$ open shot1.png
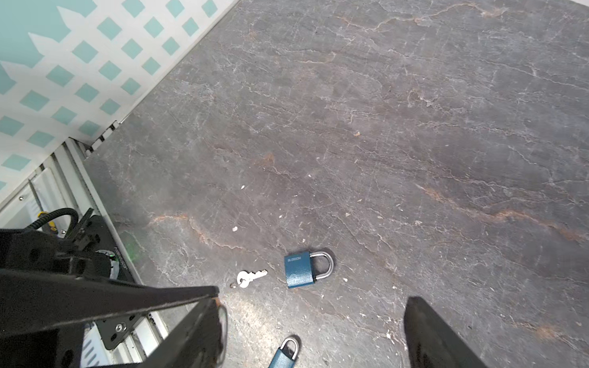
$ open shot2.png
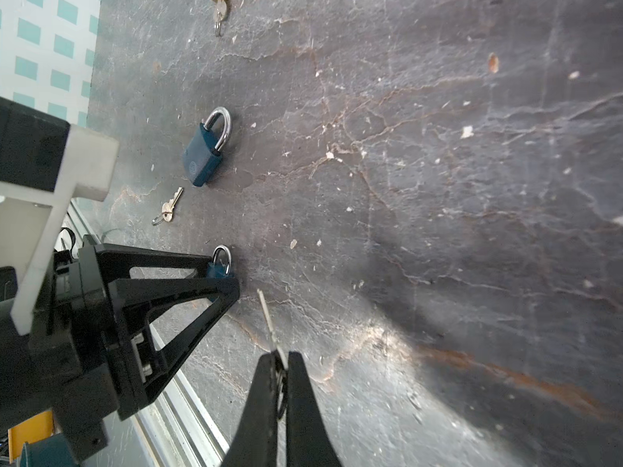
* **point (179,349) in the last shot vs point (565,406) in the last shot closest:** Point (565,406) in the last shot
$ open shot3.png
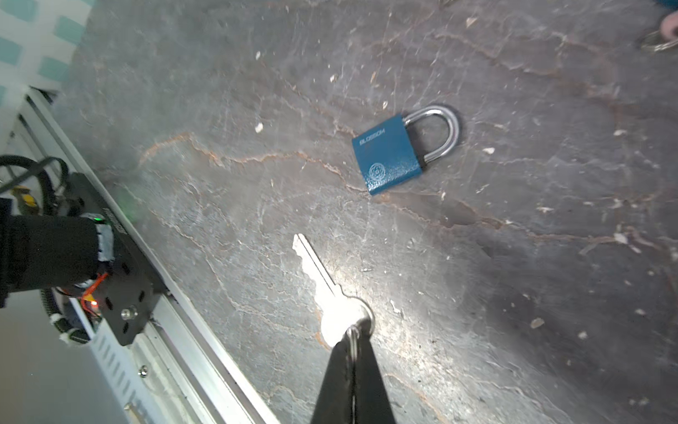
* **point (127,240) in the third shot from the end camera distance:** 0.463 m
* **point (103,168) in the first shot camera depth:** 0.529 m
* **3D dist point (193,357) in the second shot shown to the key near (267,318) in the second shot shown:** 0.111 m
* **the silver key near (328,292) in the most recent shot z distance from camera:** 0.195 m
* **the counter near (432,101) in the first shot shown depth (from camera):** 0.363 m
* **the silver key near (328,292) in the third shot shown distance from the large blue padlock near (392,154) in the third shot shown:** 0.097 m
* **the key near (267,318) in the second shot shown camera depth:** 0.170 m
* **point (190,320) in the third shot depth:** 0.255 m
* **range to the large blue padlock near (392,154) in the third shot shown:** 0.165 m
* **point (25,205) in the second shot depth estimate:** 0.102 m
